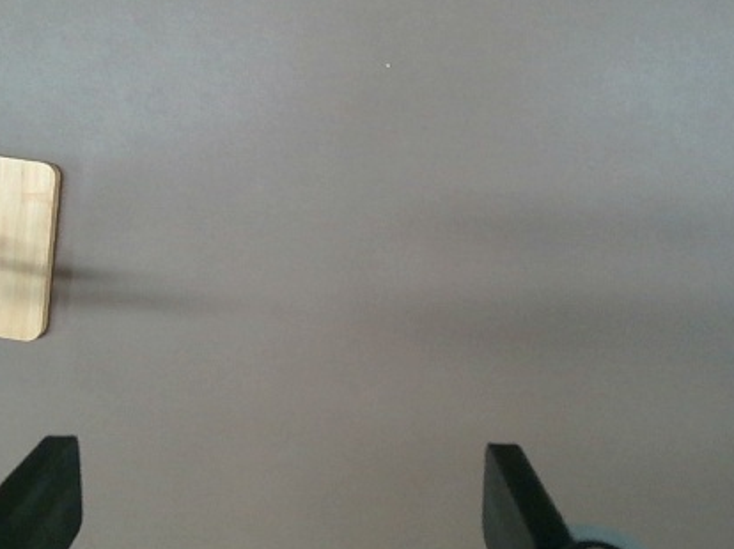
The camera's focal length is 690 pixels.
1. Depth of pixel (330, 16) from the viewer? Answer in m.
Approx. 0.569 meters
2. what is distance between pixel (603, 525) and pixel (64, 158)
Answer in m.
Approx. 0.596 meters
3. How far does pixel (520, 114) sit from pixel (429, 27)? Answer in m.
Approx. 0.108 meters
